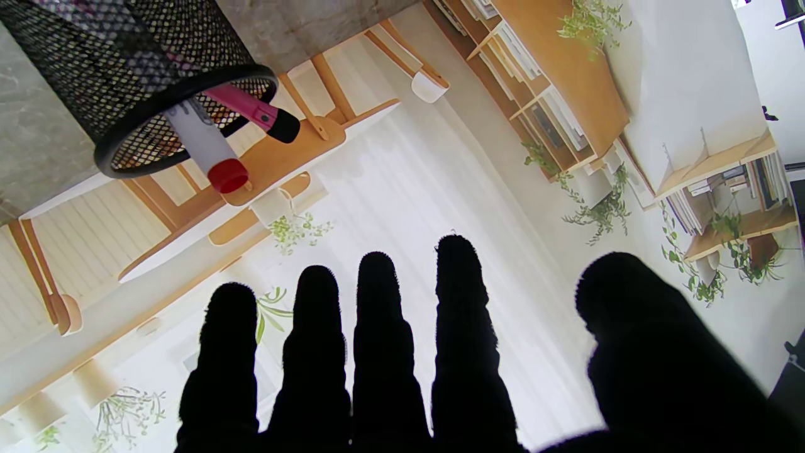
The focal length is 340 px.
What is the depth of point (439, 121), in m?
0.494
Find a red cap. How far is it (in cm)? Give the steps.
Position in the image: (227, 175)
Endpoints: (212, 185), (243, 166)
Apparent span = sqrt((243 - 212)^2 + (185 - 166)^2) = 36 px
True span: about 1.3 cm
Distance from the camera = focal length * true span / apparent span = 340 * 1.3 / 36 = 12.3 cm
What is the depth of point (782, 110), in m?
1.834
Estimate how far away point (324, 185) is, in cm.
44.6
